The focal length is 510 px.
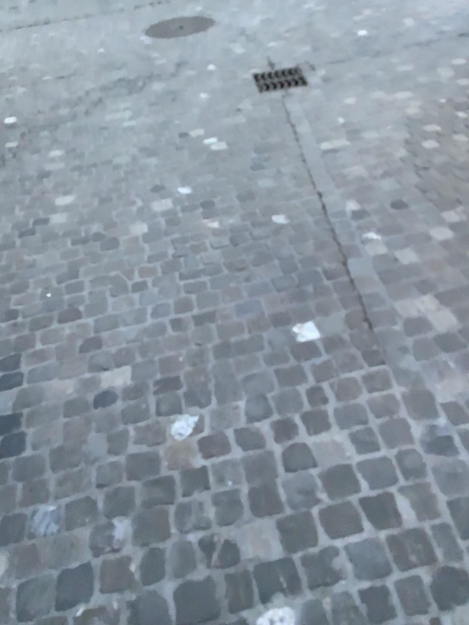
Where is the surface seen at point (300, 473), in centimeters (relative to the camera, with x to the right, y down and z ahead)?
(19, 46, 142)

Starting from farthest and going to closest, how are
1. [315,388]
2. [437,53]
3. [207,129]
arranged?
[437,53] → [207,129] → [315,388]

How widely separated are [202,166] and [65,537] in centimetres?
225

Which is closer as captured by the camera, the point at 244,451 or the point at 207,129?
the point at 244,451

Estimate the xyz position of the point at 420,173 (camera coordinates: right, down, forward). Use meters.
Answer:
(0.96, -0.68, 2.63)

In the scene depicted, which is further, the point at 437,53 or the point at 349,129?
the point at 437,53

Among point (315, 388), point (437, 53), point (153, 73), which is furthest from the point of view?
point (153, 73)

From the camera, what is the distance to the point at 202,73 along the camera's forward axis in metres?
4.53

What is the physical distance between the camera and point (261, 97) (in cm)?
388

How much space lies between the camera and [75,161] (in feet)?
11.0

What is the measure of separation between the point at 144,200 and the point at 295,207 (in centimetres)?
84

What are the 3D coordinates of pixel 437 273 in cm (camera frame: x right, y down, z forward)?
(80, -13, 200)

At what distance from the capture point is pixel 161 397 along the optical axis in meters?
1.69

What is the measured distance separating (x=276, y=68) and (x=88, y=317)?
3255 mm

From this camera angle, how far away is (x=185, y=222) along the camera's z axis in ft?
8.41

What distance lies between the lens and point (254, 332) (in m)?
1.89

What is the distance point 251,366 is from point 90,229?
1316 millimetres

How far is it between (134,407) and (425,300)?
3.66ft

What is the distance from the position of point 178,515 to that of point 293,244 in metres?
1.33

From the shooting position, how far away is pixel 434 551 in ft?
4.02

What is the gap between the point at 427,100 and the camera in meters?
3.37

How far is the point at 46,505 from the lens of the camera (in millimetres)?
1435

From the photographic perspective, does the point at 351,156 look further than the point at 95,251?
Yes
